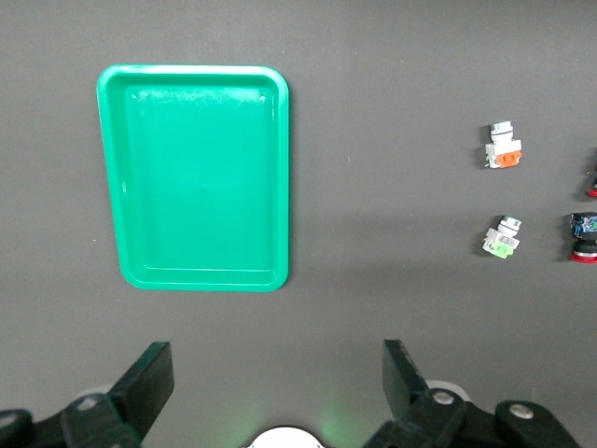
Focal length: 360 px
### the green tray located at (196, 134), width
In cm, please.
About 26.1 cm across.

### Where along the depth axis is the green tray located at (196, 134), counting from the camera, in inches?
It's roughly 20.9 in from the lens.

